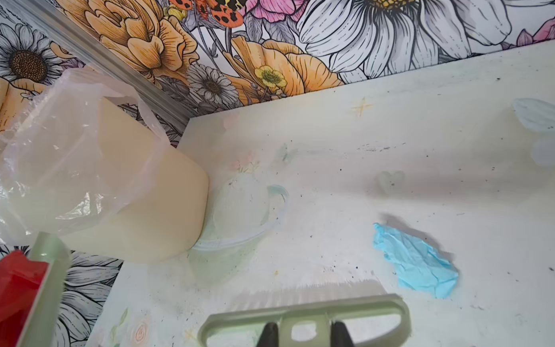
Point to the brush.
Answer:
(377, 306)

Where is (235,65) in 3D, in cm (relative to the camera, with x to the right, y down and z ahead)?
(-7.9, -19.7, 54.9)

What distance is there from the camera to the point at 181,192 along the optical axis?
49.6cm

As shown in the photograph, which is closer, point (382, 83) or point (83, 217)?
point (83, 217)

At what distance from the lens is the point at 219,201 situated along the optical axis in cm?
53.1

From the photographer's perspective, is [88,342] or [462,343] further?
[88,342]

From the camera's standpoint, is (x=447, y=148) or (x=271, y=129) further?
(x=271, y=129)

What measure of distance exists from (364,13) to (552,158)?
0.269 m

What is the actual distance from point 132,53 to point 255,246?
0.501 meters

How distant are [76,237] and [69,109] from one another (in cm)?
17.1

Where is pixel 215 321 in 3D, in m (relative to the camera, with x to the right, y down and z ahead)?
(-0.025, 0.059, 0.115)

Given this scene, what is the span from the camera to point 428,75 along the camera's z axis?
0.362 m

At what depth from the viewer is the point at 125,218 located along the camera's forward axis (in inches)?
16.51

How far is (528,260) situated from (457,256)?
0.181ft

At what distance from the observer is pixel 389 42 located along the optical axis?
0.380m

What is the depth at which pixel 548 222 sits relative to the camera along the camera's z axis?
0.705ft

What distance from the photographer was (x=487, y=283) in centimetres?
22.4

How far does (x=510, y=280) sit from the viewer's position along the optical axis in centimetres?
21.5
